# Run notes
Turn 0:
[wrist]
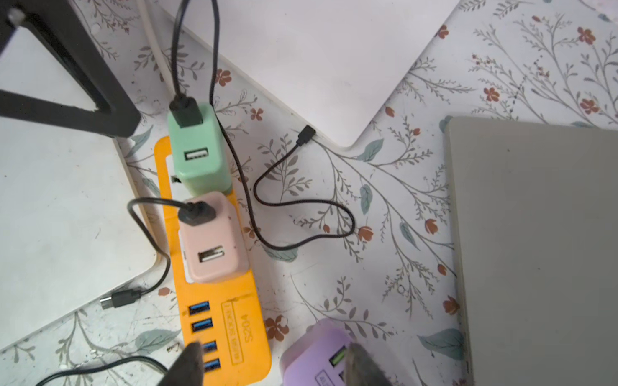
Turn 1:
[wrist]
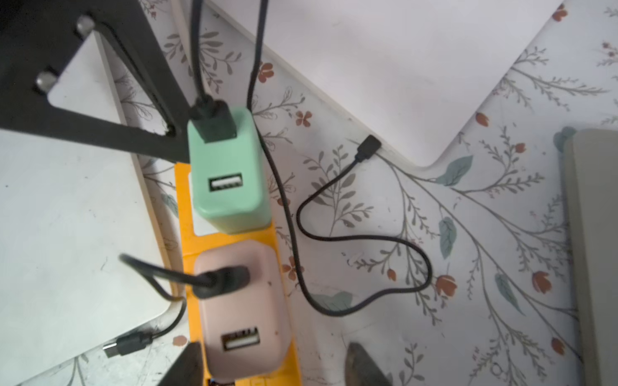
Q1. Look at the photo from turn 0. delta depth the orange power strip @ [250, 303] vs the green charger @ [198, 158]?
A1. 28 mm

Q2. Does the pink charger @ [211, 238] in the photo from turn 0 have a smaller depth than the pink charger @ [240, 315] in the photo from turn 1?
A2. No

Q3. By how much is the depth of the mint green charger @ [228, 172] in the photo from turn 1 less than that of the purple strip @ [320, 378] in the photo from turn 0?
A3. 66 mm

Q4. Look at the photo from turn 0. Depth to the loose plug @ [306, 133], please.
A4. 234 mm

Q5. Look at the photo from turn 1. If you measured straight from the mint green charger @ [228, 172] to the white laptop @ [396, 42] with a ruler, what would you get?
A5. 156 mm

